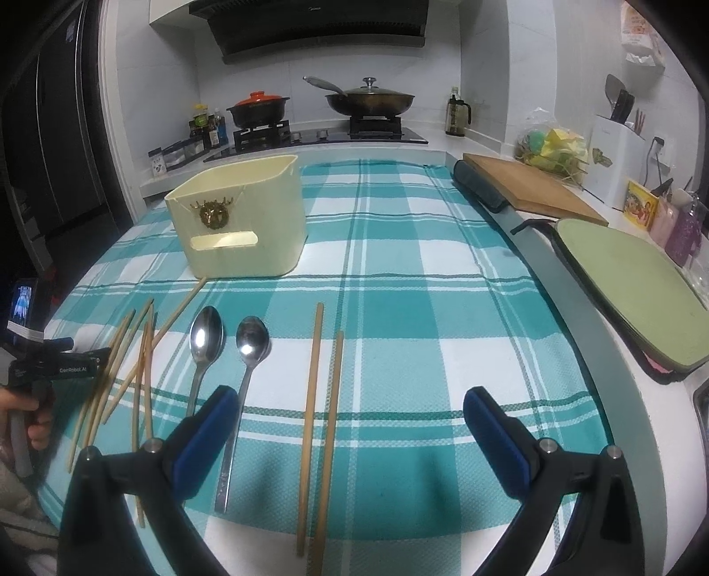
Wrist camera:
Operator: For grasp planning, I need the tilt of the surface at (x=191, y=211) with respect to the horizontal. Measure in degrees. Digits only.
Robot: 90
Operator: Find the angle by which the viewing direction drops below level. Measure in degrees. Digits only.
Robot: 40
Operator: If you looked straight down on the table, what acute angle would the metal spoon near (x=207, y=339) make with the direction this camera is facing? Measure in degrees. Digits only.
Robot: 12
